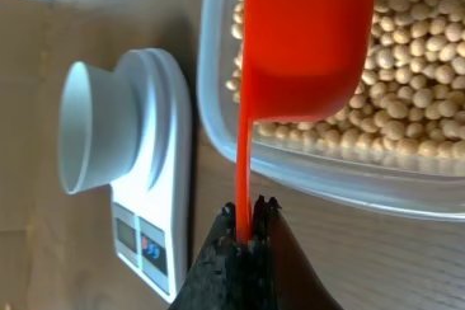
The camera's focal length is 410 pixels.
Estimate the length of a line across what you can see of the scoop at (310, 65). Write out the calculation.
Physical span ≈ 3.0 cm
Edges: (243, 62), (361, 69)
Span in pixels = √((361 − 243)² + (69 − 62)²) = 118 px
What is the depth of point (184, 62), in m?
0.39
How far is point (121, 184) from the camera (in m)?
0.43
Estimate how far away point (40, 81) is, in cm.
108.2
